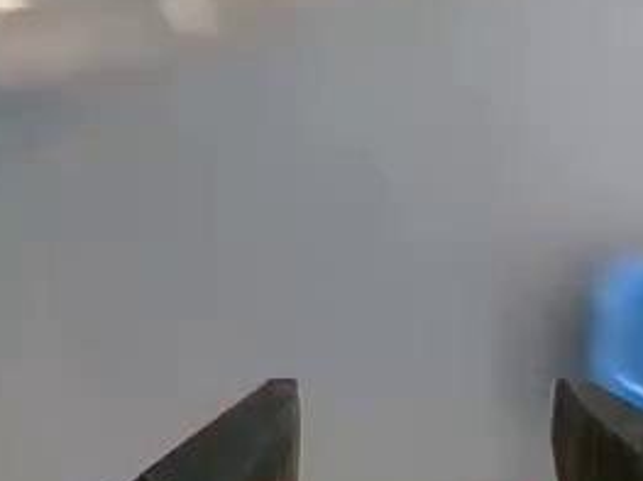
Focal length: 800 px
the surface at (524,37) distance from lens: 26.0 cm
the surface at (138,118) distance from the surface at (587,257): 15.1 cm
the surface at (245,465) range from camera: 7.8 cm
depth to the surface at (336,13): 25.4 cm
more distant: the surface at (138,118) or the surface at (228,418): The surface at (138,118)
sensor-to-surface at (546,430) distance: 26.1 cm
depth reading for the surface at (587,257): 26.2 cm
